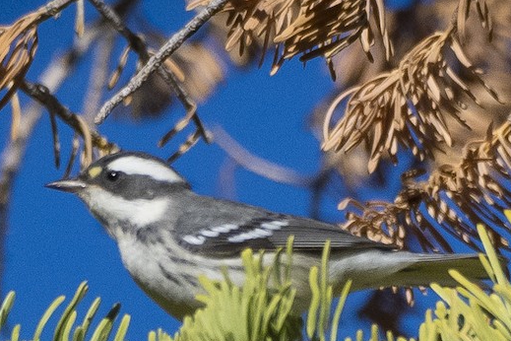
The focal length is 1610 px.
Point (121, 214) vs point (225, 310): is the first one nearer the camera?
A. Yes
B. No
B. No
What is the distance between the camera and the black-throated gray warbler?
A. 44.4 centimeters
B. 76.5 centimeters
A. 44.4 centimeters
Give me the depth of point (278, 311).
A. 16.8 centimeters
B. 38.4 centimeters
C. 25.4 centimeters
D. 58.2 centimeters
C. 25.4 centimeters
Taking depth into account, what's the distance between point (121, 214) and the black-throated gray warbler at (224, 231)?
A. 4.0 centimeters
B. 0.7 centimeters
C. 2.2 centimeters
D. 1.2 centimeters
A. 4.0 centimeters
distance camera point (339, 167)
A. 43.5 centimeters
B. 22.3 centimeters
A. 43.5 centimeters
